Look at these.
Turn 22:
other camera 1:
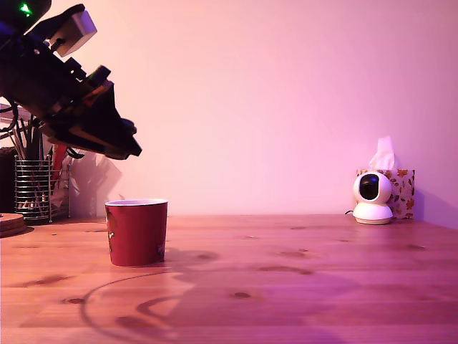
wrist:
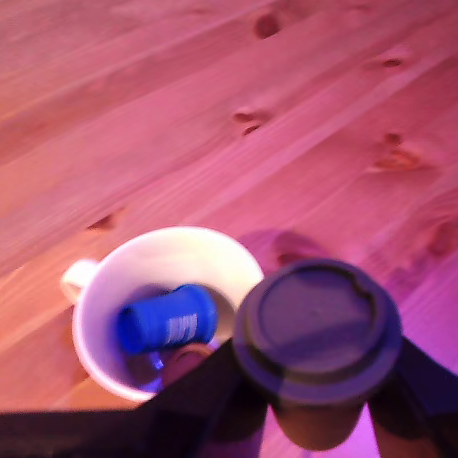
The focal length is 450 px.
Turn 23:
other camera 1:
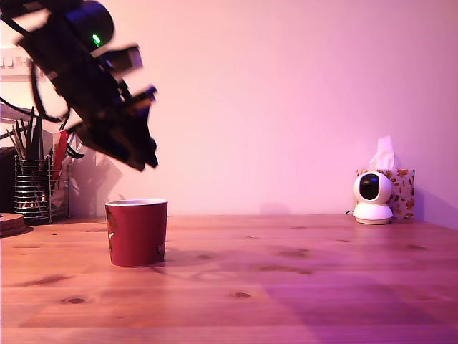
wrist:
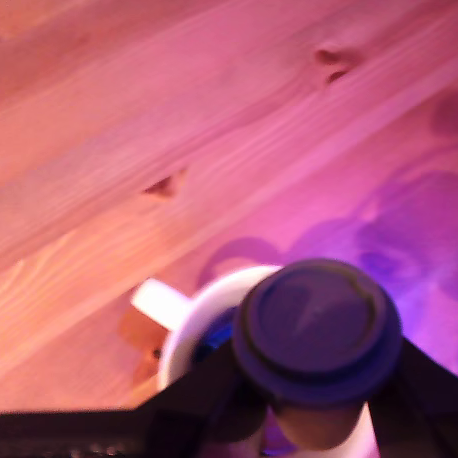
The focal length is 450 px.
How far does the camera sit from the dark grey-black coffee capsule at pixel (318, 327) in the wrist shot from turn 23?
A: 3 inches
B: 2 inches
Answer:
A
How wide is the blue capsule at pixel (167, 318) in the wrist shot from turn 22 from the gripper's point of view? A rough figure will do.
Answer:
1 inch
